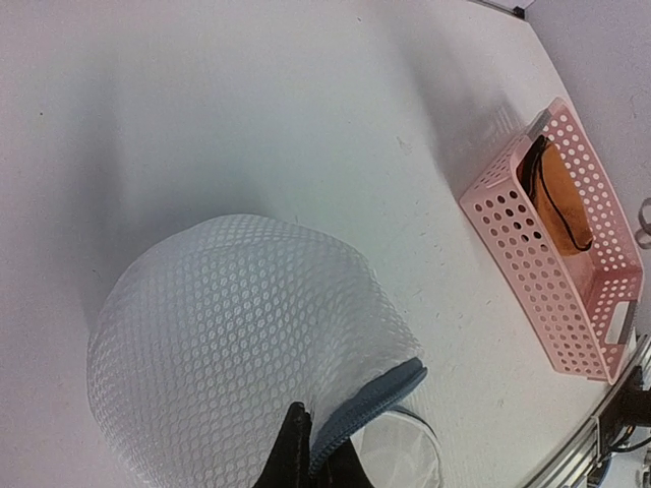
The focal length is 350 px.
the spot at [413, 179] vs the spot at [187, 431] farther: The spot at [413, 179].
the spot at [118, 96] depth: 0.24 m.
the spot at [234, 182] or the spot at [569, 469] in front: The spot at [234, 182].
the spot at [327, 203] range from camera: 0.28 m.
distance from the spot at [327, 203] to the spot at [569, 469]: 0.49 m.
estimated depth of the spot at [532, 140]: 0.28 m.
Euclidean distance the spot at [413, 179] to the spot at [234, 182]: 0.17 m.
